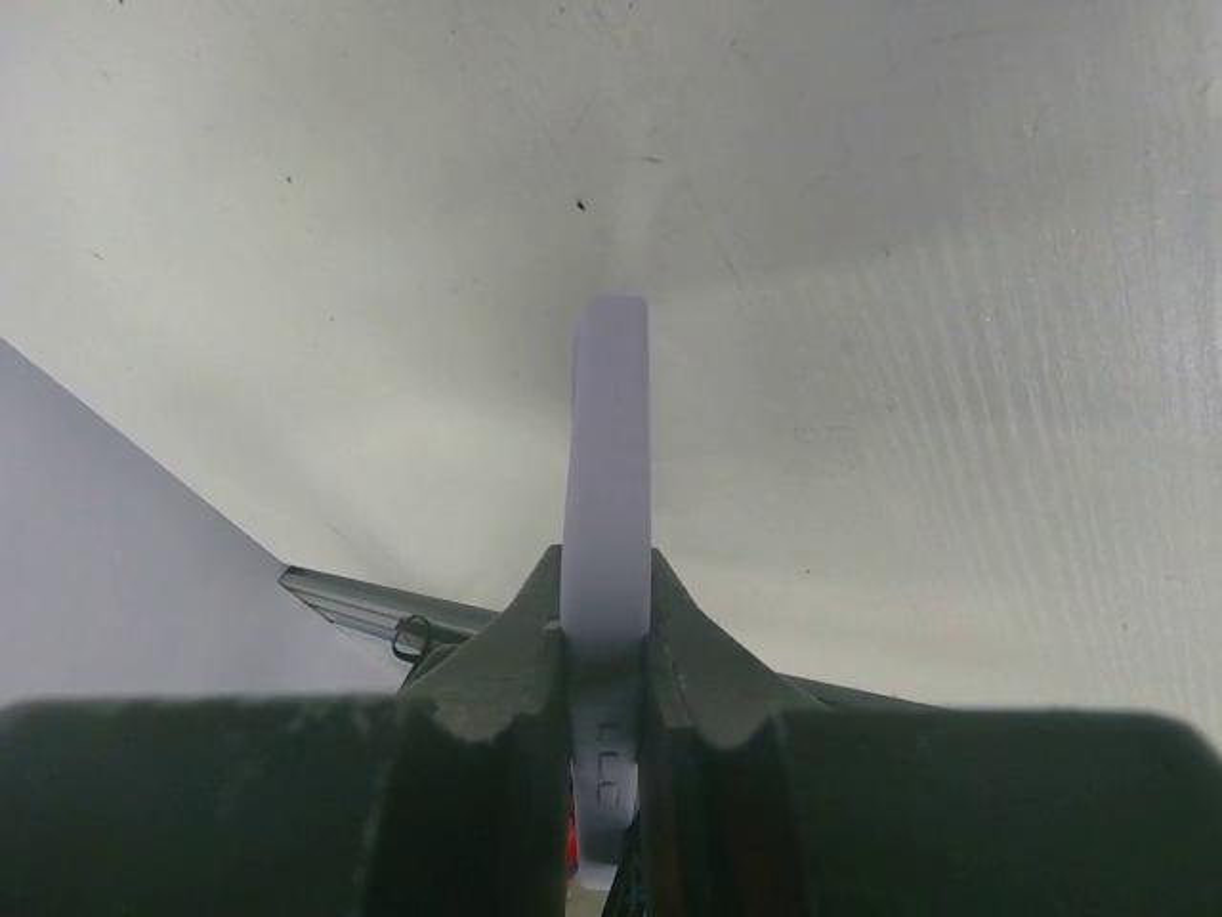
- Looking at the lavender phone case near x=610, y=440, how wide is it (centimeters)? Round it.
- 1 cm.
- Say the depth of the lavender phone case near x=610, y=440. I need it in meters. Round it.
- 0.10 m.
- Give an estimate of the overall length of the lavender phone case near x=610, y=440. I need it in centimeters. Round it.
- 10 cm.
